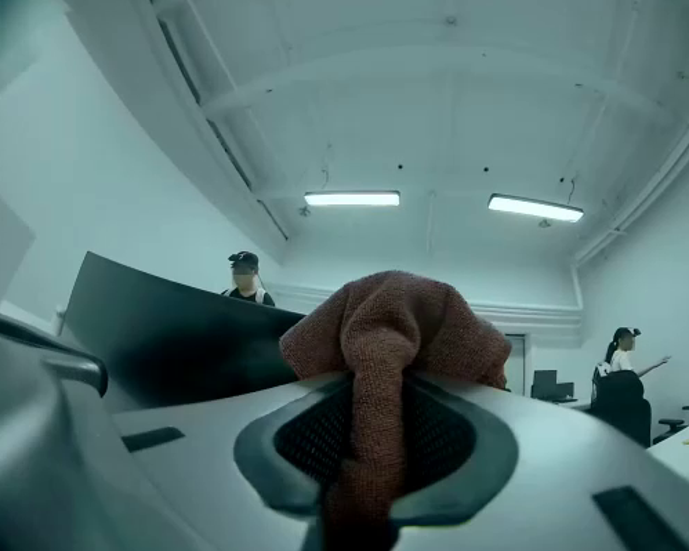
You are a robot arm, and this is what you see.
How much farther off is pixel x=340, y=102 than pixel x=488, y=93? Report lengths in centimetres.
60

How far does the camera sit from pixel x=358, y=200? Report lengths in centimetres.
232

Please identify which of pixel x=424, y=131 and pixel x=528, y=303 is nearest the camera.
pixel x=424, y=131

How far do you reckon pixel x=528, y=303 is from pixel x=488, y=93? Report lengths in centimetres.
280

Say whether pixel x=561, y=180 is located less than 95 centimeters from the camera that shot this.
No

